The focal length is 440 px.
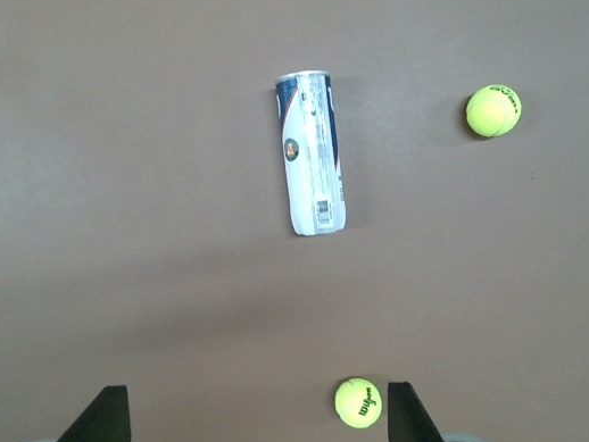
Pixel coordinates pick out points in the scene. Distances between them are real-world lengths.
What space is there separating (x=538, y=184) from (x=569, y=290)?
0.166 m

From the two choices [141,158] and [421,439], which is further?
[141,158]

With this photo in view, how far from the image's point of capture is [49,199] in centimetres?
65.4

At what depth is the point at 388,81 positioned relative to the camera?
0.621m

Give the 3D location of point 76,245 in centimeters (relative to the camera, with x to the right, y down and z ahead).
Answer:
(-33.2, 3.8, 66.2)

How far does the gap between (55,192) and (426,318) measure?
0.590 m

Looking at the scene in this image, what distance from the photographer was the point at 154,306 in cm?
67.0

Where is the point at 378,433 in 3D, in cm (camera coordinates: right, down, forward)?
(13.1, 33.5, 68.5)

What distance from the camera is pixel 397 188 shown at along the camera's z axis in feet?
2.097

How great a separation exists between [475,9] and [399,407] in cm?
62.2

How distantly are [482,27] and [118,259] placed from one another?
0.620m

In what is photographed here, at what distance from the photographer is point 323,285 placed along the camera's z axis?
2.163 ft

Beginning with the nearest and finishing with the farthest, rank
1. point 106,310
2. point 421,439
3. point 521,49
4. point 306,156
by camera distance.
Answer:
1. point 421,439
2. point 306,156
3. point 521,49
4. point 106,310

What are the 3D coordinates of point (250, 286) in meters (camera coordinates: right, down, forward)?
(-0.066, 0.100, 0.662)

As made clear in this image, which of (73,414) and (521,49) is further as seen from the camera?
(73,414)

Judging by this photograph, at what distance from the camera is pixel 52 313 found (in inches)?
26.61

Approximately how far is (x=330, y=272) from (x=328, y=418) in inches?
9.32

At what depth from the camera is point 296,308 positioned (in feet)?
2.180

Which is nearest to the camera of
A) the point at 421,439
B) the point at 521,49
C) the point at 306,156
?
the point at 421,439

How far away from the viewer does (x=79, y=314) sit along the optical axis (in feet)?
2.214

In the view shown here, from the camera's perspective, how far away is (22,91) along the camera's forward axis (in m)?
0.635

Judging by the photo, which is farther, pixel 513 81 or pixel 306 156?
pixel 513 81

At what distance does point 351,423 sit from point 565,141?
0.502 metres
